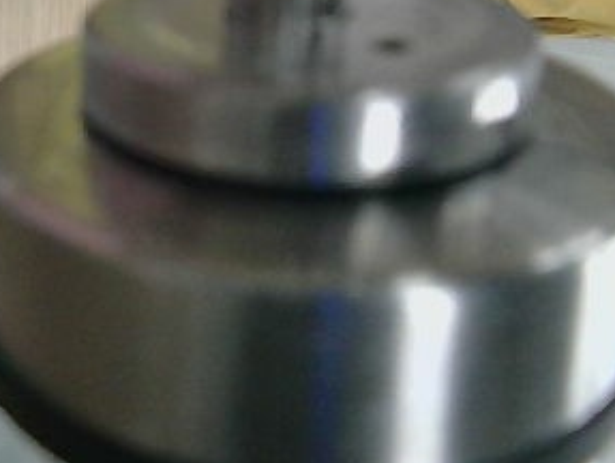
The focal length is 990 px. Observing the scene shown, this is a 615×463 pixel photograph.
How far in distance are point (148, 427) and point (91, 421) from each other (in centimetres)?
1.5

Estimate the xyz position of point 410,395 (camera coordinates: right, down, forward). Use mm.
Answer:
(20, 33, 209)

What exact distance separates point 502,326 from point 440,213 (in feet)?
0.086

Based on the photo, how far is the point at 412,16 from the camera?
0.791 ft

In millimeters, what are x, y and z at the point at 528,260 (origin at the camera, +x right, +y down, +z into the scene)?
(45, 6, 218)

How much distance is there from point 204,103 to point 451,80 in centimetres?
5.4

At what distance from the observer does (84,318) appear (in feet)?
0.691

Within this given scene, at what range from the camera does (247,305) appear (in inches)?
7.74

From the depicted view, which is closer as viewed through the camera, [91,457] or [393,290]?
[393,290]

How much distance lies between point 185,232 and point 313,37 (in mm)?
52

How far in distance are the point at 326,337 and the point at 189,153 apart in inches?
1.91

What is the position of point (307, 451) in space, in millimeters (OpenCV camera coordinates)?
(0, 44, 207)

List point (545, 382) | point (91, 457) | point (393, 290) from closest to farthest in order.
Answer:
point (393, 290), point (91, 457), point (545, 382)

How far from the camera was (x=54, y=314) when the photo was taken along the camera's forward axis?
0.710 ft

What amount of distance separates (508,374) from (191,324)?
0.234 ft

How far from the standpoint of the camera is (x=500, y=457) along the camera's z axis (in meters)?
0.233

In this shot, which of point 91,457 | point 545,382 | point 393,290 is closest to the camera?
point 393,290

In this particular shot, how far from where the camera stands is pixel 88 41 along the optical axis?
0.225 metres

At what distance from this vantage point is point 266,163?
20.9 cm

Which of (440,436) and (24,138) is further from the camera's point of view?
(24,138)

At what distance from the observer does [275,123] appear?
0.205 metres

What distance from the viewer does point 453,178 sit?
0.224m

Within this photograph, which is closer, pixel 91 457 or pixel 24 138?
pixel 91 457
